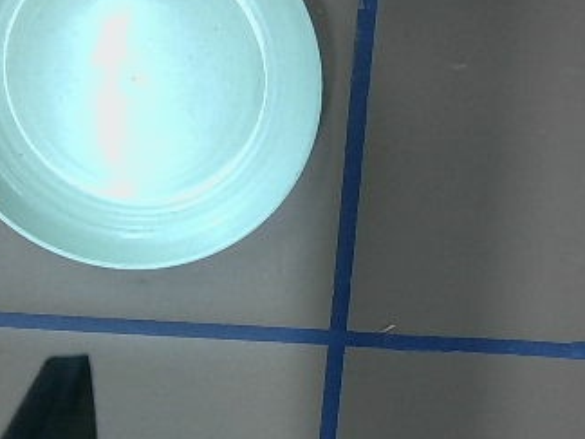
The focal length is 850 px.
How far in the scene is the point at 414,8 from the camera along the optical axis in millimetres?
426

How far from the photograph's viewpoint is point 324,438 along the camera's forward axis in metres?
0.521

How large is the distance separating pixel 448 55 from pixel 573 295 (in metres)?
0.159

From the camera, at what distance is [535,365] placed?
1.649 feet

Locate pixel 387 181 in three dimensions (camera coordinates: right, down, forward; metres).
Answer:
(0.052, -0.021, 0.460)

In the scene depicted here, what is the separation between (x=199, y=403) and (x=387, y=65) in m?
0.229

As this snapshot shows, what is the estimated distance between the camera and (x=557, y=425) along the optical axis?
518 millimetres

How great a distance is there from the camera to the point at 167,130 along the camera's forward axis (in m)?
0.441

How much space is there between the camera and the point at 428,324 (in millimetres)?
492

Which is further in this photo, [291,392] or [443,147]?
[291,392]

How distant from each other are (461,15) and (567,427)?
0.259 m

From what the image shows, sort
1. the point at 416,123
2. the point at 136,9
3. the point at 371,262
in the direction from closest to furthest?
the point at 136,9 < the point at 416,123 < the point at 371,262

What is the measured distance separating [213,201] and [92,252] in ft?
0.225

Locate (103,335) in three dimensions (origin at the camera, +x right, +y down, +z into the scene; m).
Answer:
(-0.109, 0.067, 0.494)

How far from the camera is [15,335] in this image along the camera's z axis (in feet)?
1.620

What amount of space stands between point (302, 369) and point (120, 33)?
22.0cm

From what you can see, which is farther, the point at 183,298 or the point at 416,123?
the point at 183,298

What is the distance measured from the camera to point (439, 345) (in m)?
0.498

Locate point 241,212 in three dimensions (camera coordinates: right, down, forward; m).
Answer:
(-0.027, -0.004, 0.445)

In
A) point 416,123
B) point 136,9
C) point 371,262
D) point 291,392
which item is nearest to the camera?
point 136,9

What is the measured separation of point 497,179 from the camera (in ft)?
1.509

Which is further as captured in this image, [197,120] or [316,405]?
[316,405]

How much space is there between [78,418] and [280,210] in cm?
33.5
